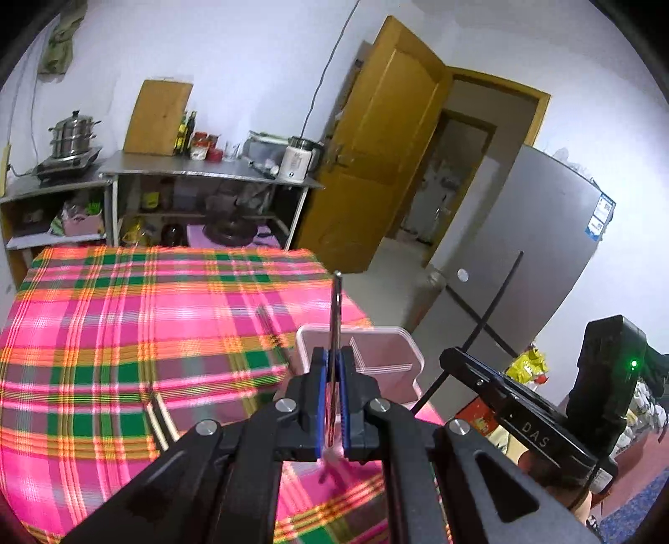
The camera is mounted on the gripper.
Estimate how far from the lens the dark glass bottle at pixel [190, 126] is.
approx. 1.074 m
